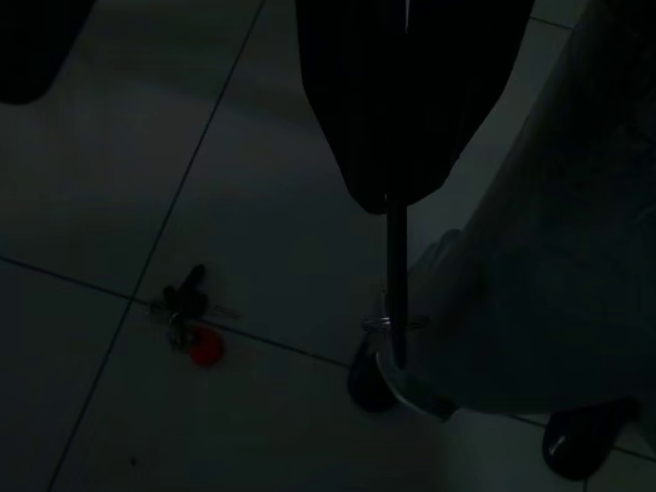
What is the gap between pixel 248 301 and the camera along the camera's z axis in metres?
0.594

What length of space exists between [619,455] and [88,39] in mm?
900

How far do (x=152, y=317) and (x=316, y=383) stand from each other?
207mm

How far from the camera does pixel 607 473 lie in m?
0.540

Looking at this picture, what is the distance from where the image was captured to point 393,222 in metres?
0.096

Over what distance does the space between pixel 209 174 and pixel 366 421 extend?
0.365 meters

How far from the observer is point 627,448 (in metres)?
0.548

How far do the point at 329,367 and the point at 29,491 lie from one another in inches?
13.63

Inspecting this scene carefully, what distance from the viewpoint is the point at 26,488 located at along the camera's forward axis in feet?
1.738

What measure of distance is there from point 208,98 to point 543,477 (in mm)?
638

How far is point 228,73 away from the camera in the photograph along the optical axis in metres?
0.709

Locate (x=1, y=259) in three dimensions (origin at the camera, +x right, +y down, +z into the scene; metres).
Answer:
(-0.397, 0.017, 0.614)

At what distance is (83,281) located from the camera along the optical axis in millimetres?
604

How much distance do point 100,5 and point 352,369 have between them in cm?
65.8

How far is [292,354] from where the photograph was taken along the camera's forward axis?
57.4cm

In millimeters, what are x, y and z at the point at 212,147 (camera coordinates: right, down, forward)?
(-153, -131, 666)

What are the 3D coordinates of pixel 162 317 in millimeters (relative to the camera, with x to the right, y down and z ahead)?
(-193, 84, 583)

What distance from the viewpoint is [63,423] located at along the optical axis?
0.550 metres
